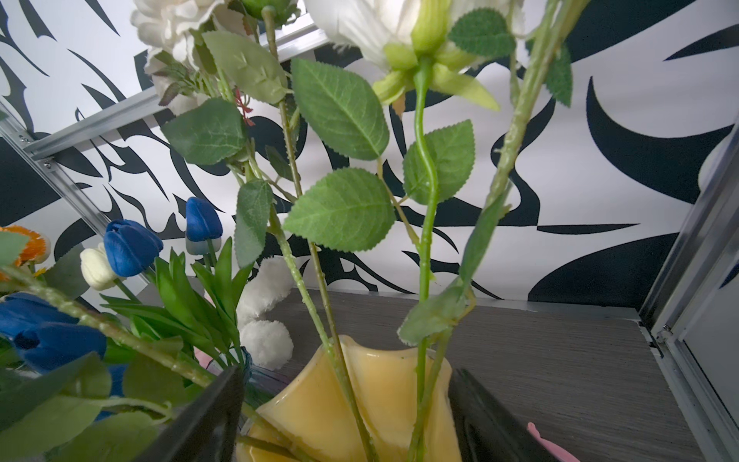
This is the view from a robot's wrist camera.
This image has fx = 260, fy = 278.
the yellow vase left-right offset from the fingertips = 3.2 cm left
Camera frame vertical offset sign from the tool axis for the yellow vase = Down
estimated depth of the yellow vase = 17.2 cm
